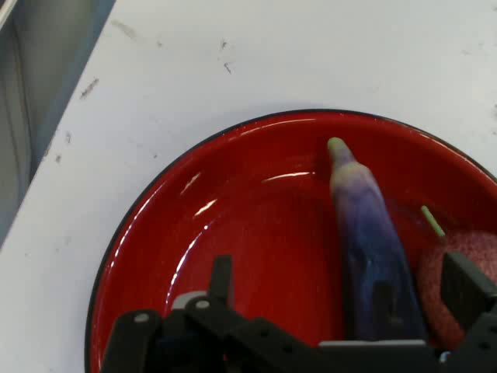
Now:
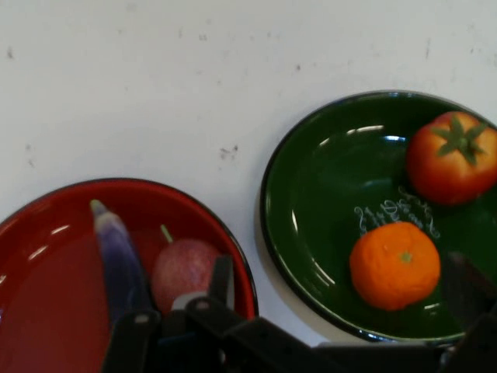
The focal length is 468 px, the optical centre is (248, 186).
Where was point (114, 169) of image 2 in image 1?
[342, 102]
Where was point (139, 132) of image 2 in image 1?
[379, 58]
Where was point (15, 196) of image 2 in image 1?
[208, 109]
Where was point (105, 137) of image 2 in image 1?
[331, 56]
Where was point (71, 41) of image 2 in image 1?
out of view
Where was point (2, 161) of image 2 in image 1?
[193, 58]
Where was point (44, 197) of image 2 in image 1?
[268, 120]
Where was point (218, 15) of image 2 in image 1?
out of view
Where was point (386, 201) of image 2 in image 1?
out of view
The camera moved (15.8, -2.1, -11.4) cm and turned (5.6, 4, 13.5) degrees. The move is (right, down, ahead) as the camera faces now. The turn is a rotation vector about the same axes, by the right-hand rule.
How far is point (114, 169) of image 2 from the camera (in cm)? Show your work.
Same point in image 1: (342, 102)
Lens distortion: small
With the camera's turn undone = (342, 102) rotated by (-5.6, -4, -13.5) degrees = (291, 133)
Shift in x = 291 - 114 = 177 px
Pixels from centre = 291 - 248 = 43 px
Depth = (focal length * move right - pixels from centre * move ahead) / shift = (468 * 15.8 - 43 * (-11.4)) / 177 = (7394.4 - (-490.2)) / 177 = 7884.6 / 177 = 44.5 cm
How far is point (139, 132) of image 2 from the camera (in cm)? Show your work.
Same point in image 1: (379, 58)
Lens distortion: small
With the camera's turn undone = (379, 58) rotated by (-5.6, -4, -13.5) degrees = (315, 85)
Shift in x = 315 - 139 = 176 px
Pixels from centre = 315 - 248 = 67 px
Depth = (focal length * move right - pixels from centre * move ahead) / shift = (468 * 15.8 - 67 * (-11.4)) / 176 = (7394.4 - (-763.8)) / 176 = 8158.2 / 176 = 46.4 cm
